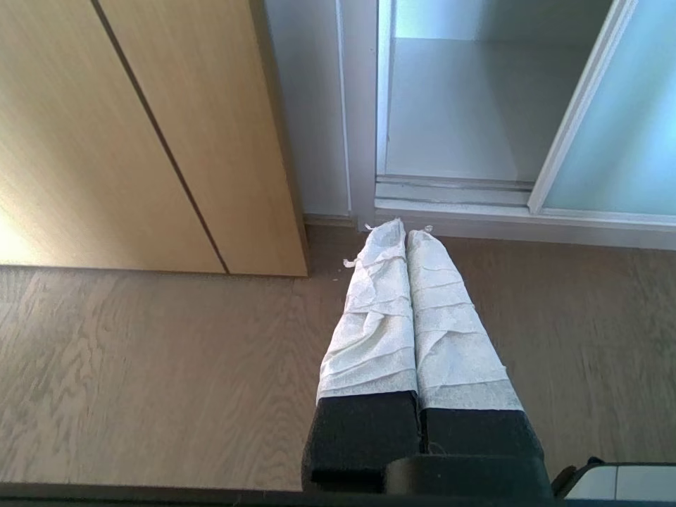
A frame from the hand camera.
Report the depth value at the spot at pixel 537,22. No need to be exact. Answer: 43 inches
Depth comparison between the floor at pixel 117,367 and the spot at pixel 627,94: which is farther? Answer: the floor at pixel 117,367
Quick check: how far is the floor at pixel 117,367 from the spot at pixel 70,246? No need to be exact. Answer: 9 inches
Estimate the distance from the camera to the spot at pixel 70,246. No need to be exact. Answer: 32 inches
